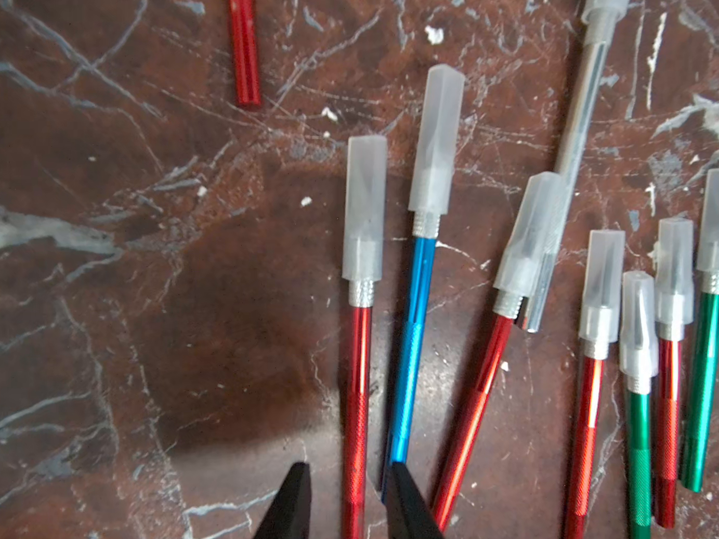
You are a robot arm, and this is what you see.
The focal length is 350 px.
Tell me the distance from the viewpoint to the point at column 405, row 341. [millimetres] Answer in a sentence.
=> It's about 119 mm away.
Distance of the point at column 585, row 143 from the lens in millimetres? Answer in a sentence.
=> It's 127 mm away.
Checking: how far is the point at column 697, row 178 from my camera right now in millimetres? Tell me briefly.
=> Roughly 154 mm.
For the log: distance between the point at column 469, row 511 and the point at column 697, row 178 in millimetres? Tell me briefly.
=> Straight line: 163 mm.
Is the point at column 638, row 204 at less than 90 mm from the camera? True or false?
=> False.
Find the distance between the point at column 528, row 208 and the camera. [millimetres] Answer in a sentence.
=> The depth is 125 mm.
